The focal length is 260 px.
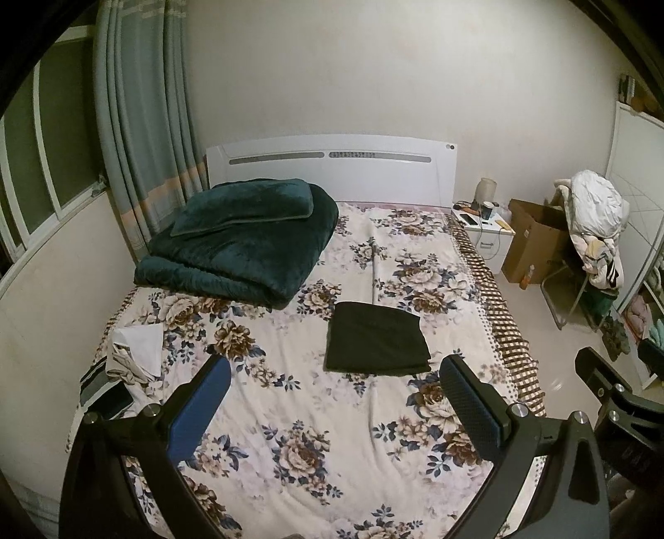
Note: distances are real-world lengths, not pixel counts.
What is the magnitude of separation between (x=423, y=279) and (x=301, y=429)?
0.736m

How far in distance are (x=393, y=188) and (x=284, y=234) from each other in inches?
37.35

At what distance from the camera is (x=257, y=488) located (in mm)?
421

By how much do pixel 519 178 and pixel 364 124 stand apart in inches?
48.92

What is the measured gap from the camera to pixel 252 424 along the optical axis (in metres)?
0.551

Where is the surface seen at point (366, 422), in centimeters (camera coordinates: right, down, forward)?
(6.6, 35.7, 56.5)

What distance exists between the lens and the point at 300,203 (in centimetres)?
106.1

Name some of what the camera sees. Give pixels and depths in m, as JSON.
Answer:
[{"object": "floral bedsheet", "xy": [316, 419], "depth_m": 0.574}, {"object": "white headboard", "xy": [332, 166], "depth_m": 1.542}]

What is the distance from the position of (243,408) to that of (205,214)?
0.816 meters

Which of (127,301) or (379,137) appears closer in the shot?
(127,301)

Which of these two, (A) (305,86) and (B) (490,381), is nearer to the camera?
(B) (490,381)

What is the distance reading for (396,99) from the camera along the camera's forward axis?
49.87 inches

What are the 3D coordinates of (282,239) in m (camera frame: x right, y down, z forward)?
(-0.218, -0.154, 0.955)

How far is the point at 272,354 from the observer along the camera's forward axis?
0.726 metres

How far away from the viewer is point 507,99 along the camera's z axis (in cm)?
110.4

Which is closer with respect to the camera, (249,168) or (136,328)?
(136,328)

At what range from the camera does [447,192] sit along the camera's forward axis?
1.582 m

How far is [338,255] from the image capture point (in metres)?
1.134
